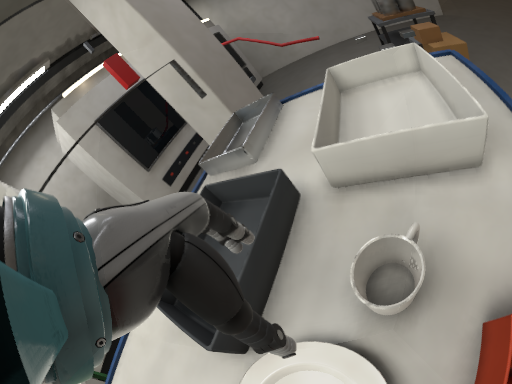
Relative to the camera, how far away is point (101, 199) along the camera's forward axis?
4031mm

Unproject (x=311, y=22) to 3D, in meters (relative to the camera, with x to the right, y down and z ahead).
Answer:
(1.508, -4.605, 4.012)

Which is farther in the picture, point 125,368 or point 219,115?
point 219,115

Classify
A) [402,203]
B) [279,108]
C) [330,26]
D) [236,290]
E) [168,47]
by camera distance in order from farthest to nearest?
[330,26], [168,47], [279,108], [402,203], [236,290]

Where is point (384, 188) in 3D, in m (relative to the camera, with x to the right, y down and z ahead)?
(0.240, -0.007, 0.327)

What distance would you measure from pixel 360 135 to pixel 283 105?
51.6 cm

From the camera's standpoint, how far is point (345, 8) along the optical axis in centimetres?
332.6

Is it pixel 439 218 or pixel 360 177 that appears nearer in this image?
pixel 439 218

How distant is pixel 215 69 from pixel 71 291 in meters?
2.122

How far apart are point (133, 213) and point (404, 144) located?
349mm

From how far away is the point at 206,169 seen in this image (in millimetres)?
799

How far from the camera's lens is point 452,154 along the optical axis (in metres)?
0.219

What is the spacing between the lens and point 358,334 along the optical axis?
0.683 feet

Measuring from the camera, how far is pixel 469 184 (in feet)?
0.677

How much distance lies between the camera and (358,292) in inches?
6.98

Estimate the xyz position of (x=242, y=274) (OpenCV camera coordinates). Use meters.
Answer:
(-0.021, 0.128, 0.296)

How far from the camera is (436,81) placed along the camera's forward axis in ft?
1.044

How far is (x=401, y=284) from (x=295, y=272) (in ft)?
0.609

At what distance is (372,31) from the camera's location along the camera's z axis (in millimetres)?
3504

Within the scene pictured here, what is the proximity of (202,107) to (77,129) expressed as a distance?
6.608 feet

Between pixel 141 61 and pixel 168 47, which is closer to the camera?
pixel 168 47

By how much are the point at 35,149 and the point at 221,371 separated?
5.848 metres

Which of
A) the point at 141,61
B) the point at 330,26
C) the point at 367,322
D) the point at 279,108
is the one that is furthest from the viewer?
the point at 330,26
